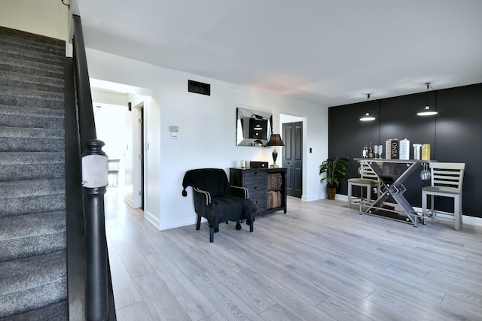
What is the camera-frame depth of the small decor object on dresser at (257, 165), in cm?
437.1
